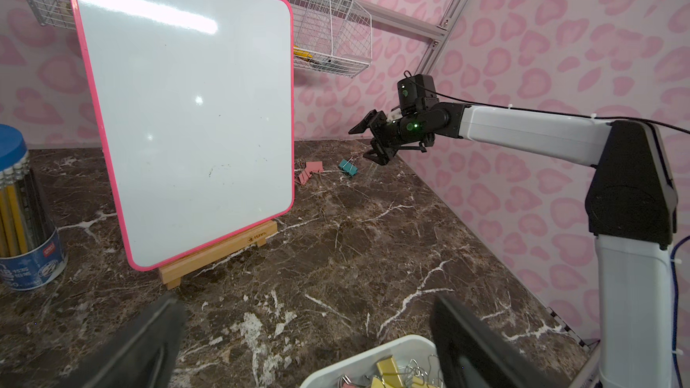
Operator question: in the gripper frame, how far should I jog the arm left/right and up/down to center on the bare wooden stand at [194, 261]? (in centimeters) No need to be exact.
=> The gripper should go 16 cm to the left and 21 cm down.
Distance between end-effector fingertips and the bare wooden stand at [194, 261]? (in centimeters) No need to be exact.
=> Estimated at 34 cm.
